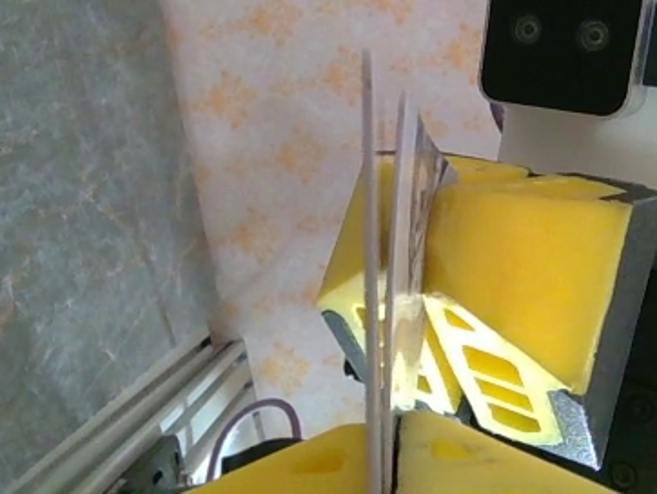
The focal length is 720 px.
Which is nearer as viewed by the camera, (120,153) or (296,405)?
(120,153)

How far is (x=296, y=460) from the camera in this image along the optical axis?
8.1 cm

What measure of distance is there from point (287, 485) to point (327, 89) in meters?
0.668

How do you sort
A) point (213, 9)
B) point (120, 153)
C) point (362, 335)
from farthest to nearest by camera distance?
point (213, 9) > point (120, 153) > point (362, 335)

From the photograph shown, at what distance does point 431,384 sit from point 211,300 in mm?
558

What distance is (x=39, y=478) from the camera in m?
0.394

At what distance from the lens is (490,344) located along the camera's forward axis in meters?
0.113

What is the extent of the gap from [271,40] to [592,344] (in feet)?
2.149

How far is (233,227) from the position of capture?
75.1 centimetres

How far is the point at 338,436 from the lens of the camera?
0.282ft

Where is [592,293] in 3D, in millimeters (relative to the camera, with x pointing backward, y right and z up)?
(-112, 42, -7)

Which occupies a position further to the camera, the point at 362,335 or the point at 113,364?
the point at 113,364

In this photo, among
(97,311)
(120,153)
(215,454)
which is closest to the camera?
(97,311)

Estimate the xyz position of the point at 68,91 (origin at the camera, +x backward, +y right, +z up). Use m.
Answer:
(-0.482, -0.172, 0.104)

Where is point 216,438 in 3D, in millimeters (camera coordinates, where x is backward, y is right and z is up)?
(-645, -95, -165)

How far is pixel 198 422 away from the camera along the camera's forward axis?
611mm

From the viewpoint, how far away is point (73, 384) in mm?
439

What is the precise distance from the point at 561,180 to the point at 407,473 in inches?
3.40

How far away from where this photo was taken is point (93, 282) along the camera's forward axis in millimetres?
479

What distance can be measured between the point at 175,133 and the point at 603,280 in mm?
589

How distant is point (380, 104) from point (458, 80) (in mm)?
82

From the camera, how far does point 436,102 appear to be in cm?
70.2

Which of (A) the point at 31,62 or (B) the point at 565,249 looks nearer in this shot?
(B) the point at 565,249
